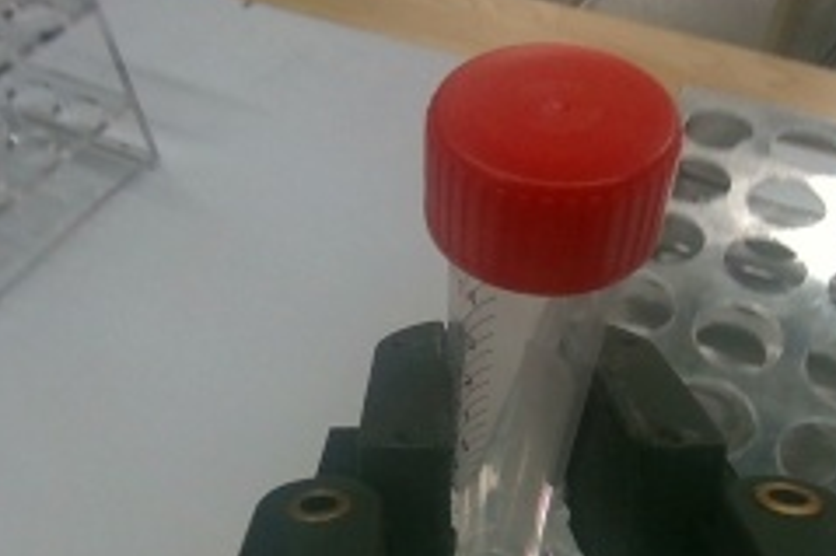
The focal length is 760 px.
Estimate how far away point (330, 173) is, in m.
0.311
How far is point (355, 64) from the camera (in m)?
0.357
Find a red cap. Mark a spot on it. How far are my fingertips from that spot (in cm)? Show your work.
Where the fingertips would meet: at (513, 439), depth ≈ 11.2 cm
Red cap: at (554, 124), depth ≈ 5.9 cm
Ahead = object depth - fingertip depth = 5.9 - 11.2 = -5.3 cm
Right of the fingertips ≈ -0.1 cm
Down from the fingertips ≈ -2.7 cm
Distance = sqrt(ahead^2 + right^2 + down^2) = sqrt((-5.3)^2 + (-0.1)^2 + (-2.7)^2) = 5.9 cm
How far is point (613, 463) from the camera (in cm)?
8.1
